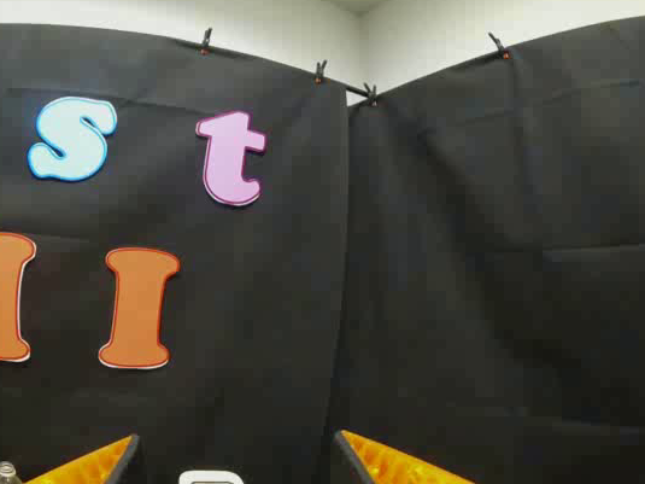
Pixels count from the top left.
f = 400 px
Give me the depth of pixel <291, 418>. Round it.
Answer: ~95 centimeters.
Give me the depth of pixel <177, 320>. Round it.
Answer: ~80 centimeters.
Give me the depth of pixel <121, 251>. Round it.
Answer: ~75 centimeters.
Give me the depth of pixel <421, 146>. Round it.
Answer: ~103 centimeters.
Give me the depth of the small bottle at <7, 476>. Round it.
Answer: ~33 centimeters.
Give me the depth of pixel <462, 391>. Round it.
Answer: ~75 centimeters.
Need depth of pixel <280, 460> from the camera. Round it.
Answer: ~92 centimeters.
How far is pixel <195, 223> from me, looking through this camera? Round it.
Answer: ~86 centimeters.
